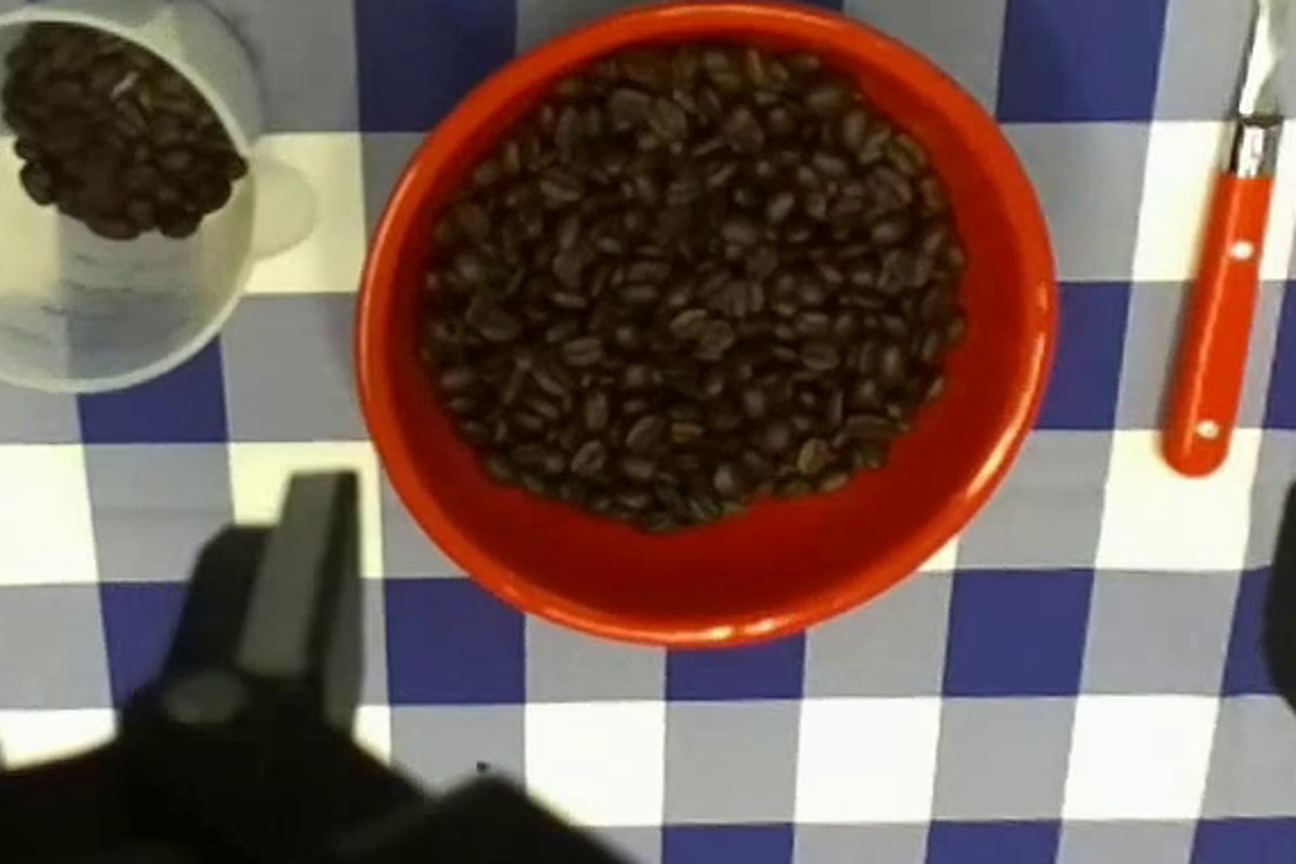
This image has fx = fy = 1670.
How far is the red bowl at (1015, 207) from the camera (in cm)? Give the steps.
Actual size ≈ 16.3 cm
Edges: (355, 324), (1054, 324)
Size in pixels = 1054 - 355 = 699 px
Distance = focal length · actual size / size in pixels = 1670 · 16.3 / 699 = 38.9 cm
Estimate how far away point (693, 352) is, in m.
0.434
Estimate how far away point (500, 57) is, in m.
0.422
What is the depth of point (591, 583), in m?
0.426
